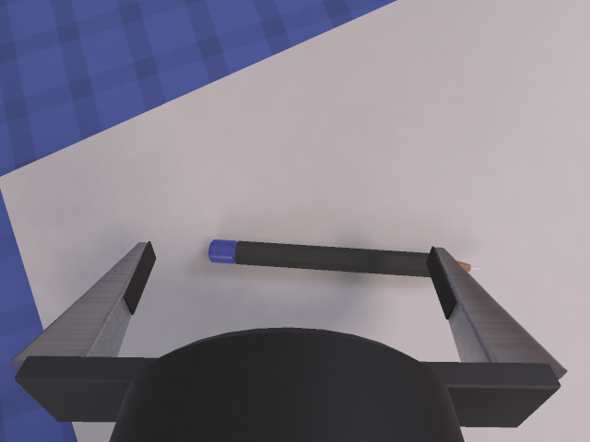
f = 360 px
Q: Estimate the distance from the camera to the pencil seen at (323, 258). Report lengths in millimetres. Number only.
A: 156
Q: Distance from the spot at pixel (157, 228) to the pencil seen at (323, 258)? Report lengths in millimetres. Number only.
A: 80
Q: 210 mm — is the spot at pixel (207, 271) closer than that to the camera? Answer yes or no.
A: yes
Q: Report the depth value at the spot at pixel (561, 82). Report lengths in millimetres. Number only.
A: 178
